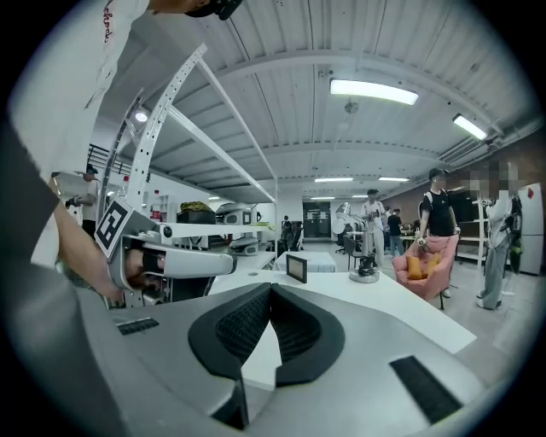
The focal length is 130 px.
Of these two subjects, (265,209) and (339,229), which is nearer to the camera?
(339,229)

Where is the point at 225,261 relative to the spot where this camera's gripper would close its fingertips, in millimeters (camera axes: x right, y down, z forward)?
(-42, -8, 18)

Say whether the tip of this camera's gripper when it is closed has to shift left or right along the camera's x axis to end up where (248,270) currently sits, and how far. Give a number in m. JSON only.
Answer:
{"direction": "left", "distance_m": 0.140}

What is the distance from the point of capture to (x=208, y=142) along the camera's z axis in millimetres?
543

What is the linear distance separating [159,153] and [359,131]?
10.465 feet

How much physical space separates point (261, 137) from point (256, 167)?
1270 mm

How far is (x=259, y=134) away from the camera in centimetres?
239.6

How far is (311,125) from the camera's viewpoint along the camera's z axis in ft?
6.818

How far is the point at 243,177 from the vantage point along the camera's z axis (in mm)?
997

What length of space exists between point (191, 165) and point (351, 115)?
259.6 cm

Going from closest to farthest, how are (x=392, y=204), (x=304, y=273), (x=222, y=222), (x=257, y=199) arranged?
(x=304, y=273), (x=222, y=222), (x=257, y=199), (x=392, y=204)

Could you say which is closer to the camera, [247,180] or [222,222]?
[247,180]

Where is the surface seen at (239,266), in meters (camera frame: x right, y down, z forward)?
(-0.338, 0.484, 1.215)

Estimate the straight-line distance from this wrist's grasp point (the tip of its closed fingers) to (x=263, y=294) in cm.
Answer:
1.5

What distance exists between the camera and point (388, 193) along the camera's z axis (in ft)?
13.268

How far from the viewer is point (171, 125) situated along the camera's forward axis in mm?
374

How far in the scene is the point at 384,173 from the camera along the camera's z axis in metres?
3.617

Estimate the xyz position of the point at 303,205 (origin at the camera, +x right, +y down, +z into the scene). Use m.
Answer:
(1.060, -0.457, 4.464)

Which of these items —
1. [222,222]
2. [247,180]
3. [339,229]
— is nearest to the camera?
[339,229]

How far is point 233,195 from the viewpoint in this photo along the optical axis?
1591 mm

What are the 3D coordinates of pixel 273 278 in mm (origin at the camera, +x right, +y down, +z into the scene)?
(1, 307, 617)

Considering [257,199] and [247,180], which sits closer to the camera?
[247,180]

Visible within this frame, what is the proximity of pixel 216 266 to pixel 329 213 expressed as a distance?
188.05 inches

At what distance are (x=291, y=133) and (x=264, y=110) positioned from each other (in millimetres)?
777

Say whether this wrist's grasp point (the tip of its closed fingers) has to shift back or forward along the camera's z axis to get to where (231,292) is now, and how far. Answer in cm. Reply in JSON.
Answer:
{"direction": "back", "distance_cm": 2.0}

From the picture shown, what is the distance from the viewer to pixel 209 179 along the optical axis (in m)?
1.056

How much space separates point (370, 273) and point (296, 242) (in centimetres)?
214.9
